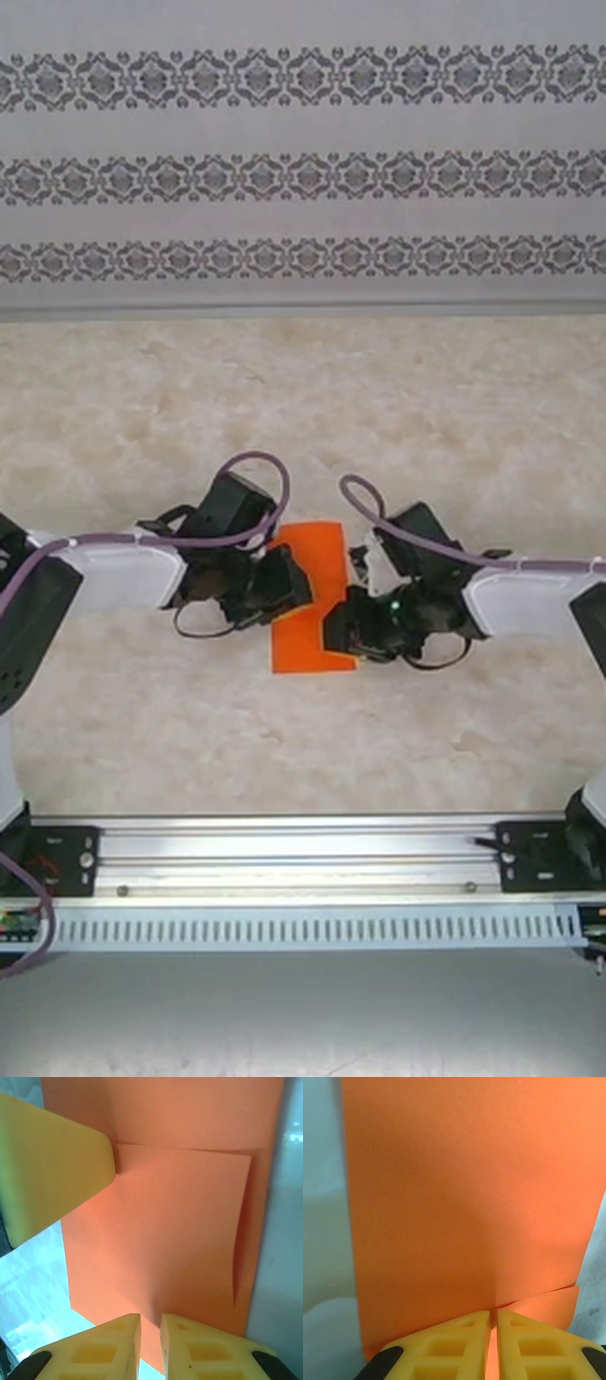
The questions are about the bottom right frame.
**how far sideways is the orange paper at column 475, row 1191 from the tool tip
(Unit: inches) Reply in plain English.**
Relative to the jaws, the side-to-side position of the orange paper at column 475, row 1191 is 0.2 in left.

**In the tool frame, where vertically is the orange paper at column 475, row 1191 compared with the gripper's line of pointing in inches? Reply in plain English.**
The gripper's vertical error to the orange paper at column 475, row 1191, expressed in its own frame, is 2.0 in up.

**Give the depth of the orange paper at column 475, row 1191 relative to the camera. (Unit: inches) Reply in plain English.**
The estimated depth of the orange paper at column 475, row 1191 from the camera is 2.7 in.

